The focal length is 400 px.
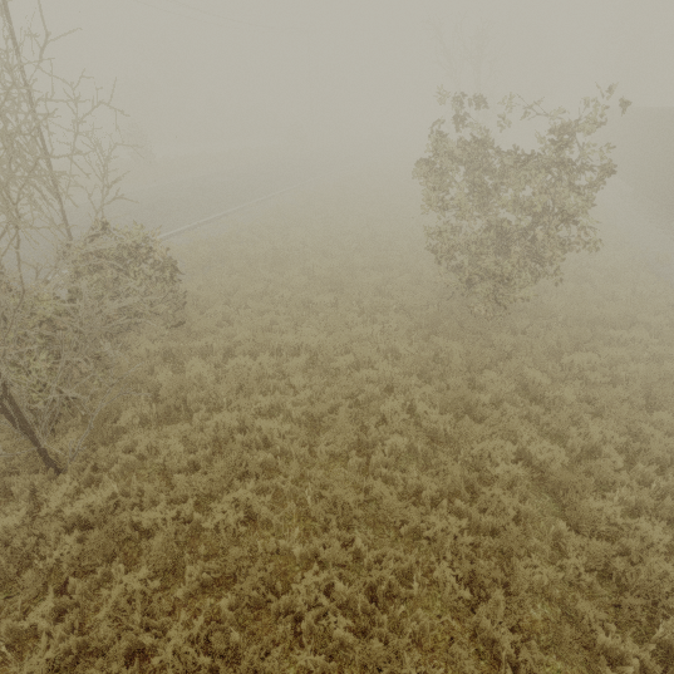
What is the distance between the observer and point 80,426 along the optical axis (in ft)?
23.2

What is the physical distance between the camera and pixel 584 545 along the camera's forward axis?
5600 millimetres

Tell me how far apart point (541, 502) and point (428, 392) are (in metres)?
2.77

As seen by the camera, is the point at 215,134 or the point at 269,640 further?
the point at 215,134

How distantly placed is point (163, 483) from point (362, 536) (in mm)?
3189

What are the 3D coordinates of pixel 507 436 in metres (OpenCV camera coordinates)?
(2.98, 1.72, 6.88)

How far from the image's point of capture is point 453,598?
16.2 ft

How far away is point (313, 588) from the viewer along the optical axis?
15.9ft

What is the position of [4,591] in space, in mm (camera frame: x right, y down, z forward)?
(-4254, 3264, 5175)

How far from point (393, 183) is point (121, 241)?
73.5 ft

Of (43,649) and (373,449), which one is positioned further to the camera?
(373,449)

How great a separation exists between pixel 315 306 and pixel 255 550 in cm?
759

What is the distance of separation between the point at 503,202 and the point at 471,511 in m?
6.68

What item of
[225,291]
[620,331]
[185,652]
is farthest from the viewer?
[225,291]

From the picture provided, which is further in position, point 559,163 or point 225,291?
point 225,291

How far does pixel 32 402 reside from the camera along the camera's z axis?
7.25 meters

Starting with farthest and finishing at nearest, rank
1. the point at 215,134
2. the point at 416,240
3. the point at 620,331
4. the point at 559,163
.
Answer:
the point at 215,134, the point at 416,240, the point at 620,331, the point at 559,163

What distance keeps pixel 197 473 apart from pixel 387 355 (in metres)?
5.41

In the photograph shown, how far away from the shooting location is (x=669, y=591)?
483 cm

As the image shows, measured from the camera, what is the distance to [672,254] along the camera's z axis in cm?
1627

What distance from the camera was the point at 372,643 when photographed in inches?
167

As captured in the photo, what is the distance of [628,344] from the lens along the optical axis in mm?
10812

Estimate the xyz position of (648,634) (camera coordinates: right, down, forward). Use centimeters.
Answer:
(391, 373, 485)
